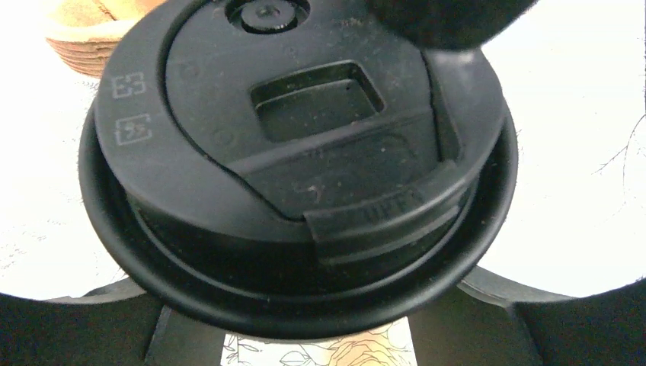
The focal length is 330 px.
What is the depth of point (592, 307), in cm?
4.3
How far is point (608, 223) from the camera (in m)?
0.173
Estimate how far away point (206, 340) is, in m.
0.099
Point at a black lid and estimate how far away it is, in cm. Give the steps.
Pixel: (297, 135)
Edge pixels: (101, 83), (453, 233)
Size in pixels = √((453 - 101)² + (233 - 83)²) = 383 px
Actual size ≈ 7.1 cm
Depth = focal length · actual size / size in pixels = 330 · 7.1 / 383 = 6.1 cm
